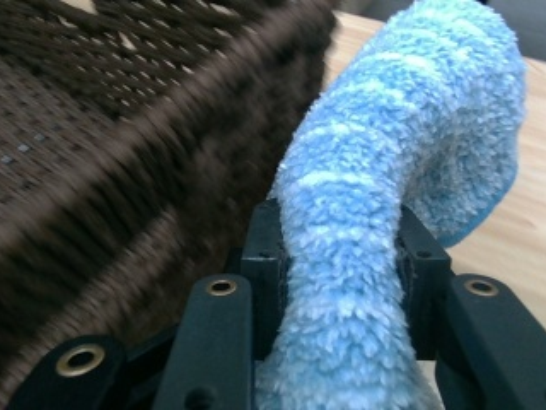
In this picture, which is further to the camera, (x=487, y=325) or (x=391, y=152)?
(x=391, y=152)

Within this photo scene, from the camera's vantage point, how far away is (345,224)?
7.7 cm

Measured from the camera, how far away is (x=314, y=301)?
70 mm

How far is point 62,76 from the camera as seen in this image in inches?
11.86

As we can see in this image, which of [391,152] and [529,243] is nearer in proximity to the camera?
[391,152]

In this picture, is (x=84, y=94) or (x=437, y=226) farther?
(x=84, y=94)

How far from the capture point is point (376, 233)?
7.7 cm

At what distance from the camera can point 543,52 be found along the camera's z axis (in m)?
1.333

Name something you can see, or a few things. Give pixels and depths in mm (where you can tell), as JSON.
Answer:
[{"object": "basket wall", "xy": [149, 212]}, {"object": "sock", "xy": [379, 187], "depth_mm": 82}]

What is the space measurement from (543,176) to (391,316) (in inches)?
8.55

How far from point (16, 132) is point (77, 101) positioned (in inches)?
1.82

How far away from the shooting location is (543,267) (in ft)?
0.611

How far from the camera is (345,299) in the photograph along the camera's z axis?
0.069m

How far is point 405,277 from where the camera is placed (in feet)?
0.248

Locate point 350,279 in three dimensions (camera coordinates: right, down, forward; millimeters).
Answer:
(15, 14, 71)

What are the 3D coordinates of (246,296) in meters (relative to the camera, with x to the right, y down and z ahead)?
(-0.005, 0.017, 0.068)

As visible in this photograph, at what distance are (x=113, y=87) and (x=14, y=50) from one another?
0.408ft

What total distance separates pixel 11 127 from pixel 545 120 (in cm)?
38.2
